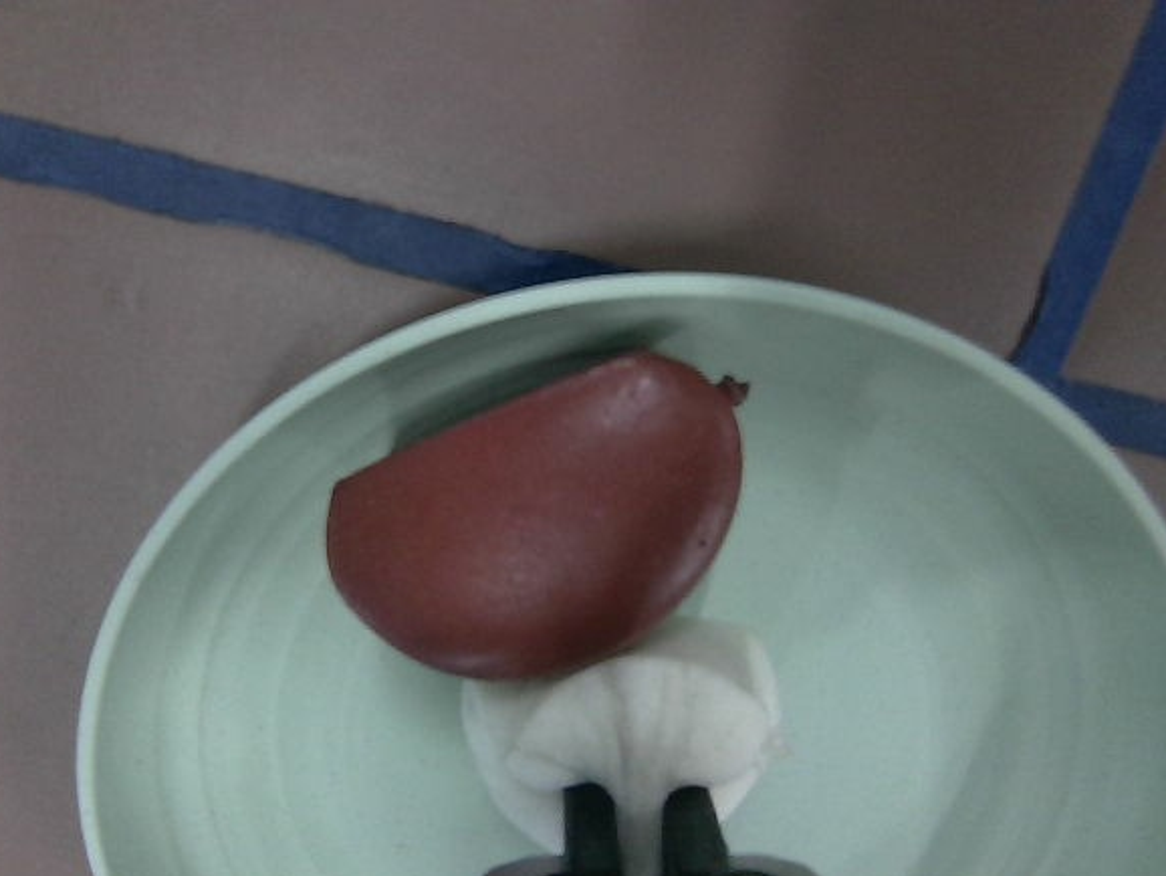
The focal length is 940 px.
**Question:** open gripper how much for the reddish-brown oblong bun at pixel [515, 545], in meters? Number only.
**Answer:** 0.044

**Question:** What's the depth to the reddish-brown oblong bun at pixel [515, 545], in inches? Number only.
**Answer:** 5.4

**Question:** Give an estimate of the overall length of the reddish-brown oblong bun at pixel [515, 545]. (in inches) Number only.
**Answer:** 2.5

